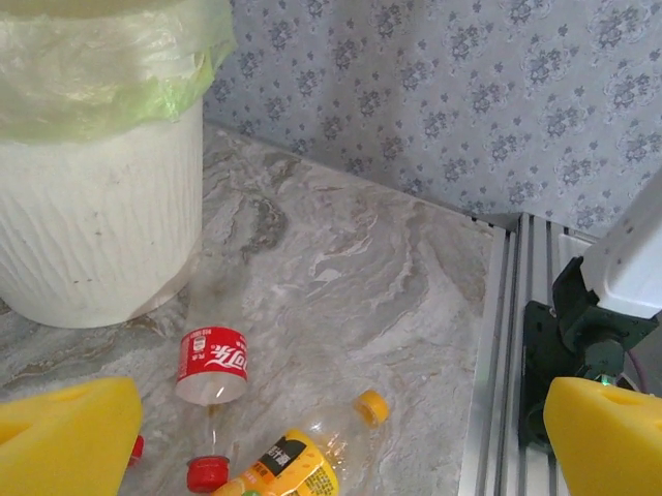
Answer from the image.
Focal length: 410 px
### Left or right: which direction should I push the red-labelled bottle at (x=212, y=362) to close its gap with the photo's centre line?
right

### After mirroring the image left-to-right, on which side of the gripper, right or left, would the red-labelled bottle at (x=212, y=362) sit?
right

